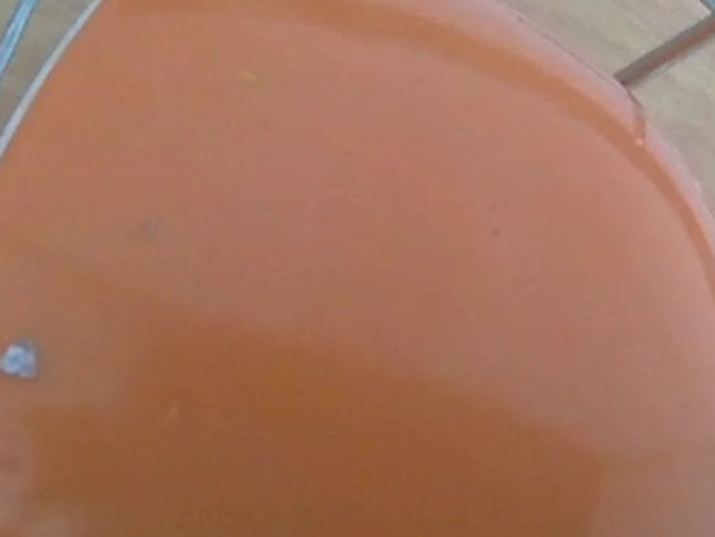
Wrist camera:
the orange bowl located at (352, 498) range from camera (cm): 6.4
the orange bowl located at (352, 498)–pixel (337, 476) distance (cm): 0.2
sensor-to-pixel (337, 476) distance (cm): 6.4
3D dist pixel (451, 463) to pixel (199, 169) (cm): 2.6
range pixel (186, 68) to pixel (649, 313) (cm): 3.9
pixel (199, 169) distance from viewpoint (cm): 6.5
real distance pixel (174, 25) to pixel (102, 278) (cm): 1.9
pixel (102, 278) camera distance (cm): 6.2
